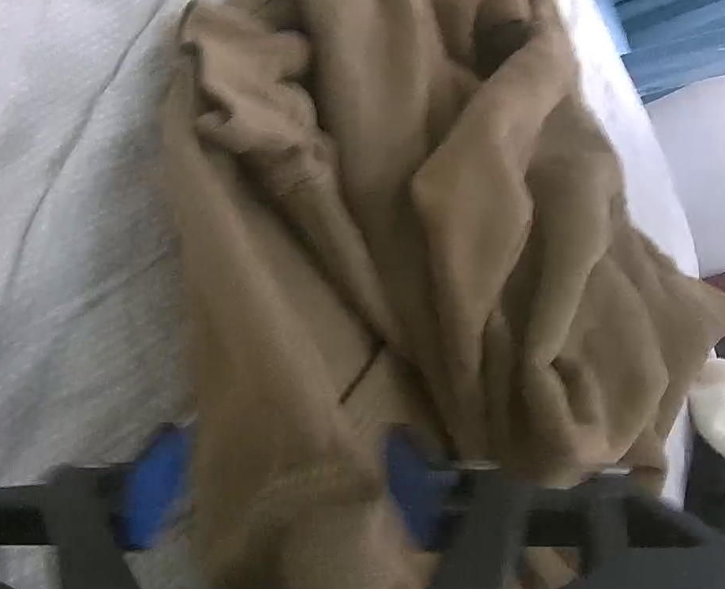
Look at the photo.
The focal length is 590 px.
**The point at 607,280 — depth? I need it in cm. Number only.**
37.4

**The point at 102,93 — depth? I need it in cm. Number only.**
26.0

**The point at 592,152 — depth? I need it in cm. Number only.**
39.8

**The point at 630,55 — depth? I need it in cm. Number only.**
155.2

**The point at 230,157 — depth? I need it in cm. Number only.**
28.3

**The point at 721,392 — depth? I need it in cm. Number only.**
75.0

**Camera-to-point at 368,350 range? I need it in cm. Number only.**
34.6

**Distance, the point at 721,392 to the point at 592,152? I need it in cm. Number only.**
56.3

